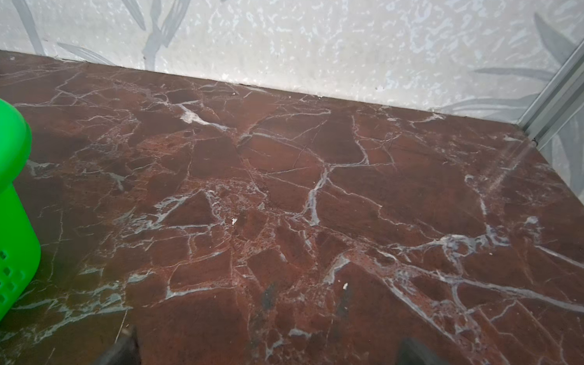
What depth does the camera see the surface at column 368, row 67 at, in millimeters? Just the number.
411

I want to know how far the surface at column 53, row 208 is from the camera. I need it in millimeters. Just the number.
204

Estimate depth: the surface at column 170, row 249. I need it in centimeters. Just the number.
19.5

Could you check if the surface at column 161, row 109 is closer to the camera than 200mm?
no

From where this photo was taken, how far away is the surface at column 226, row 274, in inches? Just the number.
7.4

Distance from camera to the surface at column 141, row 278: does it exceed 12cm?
yes

